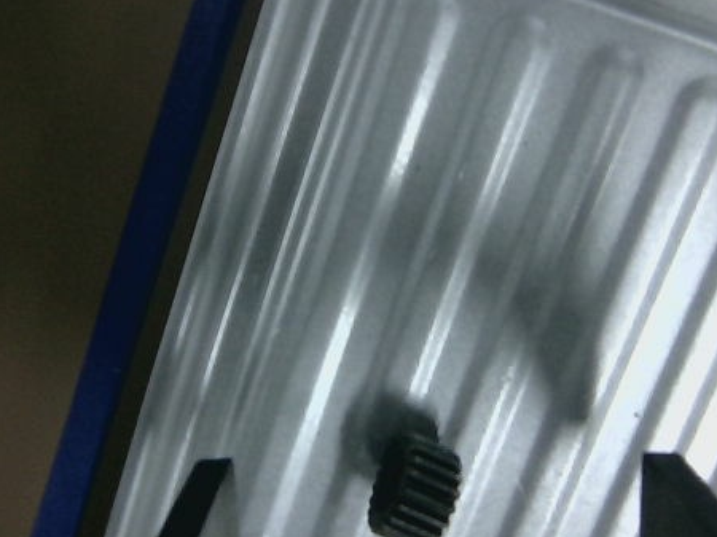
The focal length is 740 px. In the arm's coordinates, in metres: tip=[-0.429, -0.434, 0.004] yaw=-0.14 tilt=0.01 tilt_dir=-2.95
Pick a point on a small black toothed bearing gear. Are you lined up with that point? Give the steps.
Small black toothed bearing gear: at (416, 485)
Spot straight below the gripper: (433, 480)
Offset right in the image ≈ -0.003 m
Offset up in the image ≈ 0.002 m
Image right, in the arm's axes = (cos(yaw), sin(yaw)) = (cos(-0.14), sin(-0.14)) = (0.990, -0.140)
Image up, in the arm's axes = (-sin(yaw), cos(yaw)) = (0.140, 0.990)
Move = offset right × image right + offset up × image up = -0.003 × (0.990, -0.140) + 0.002 × (0.140, 0.990) = (-0.003, 0.002) m
New position = tip + move = (-0.429, -0.434) + (-0.003, 0.002) = (-0.432, -0.432) m
Distance to move = √((-0.003)² + 0.002²) = 0.004 m
Lined up (within 0.02 m)? 0.004 < 0.02, so yes
